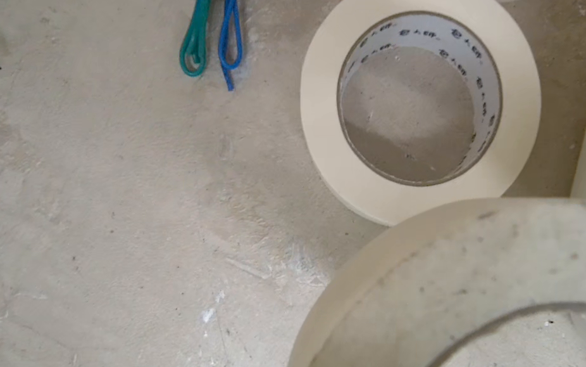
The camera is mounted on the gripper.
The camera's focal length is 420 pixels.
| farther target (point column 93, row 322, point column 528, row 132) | point column 93, row 322 |
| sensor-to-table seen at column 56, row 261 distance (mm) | 252 |
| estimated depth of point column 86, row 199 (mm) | 253 |
